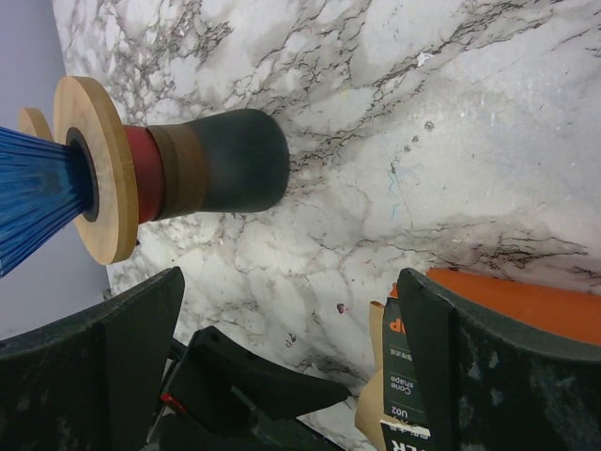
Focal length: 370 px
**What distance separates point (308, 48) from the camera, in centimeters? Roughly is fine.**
I'd say 27 cm.

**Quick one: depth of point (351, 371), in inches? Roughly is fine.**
It's 12 in away.

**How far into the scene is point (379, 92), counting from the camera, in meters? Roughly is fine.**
Roughly 0.23 m from the viewpoint.

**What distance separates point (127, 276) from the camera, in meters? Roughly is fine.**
0.69 m from the camera.

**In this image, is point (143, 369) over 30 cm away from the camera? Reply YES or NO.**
NO

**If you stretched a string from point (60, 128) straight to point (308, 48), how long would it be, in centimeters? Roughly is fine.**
18 cm or so.

